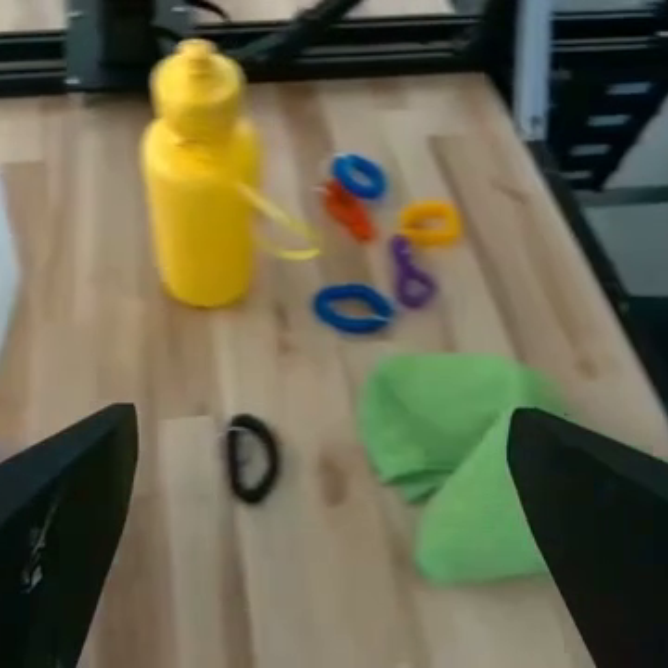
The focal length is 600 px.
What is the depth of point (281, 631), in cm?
34.5
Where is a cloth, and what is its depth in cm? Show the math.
Position in the image: (438, 401)
Edges: (462, 355), (462, 581)
Size in pixels = 581 - 355 = 226 px
Actual size ≈ 13.0 cm
Distance = focal length * actual size / size in pixels = 600 * 13.0 / 226 = 34.5 cm
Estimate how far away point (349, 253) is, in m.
0.49
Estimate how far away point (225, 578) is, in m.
0.36
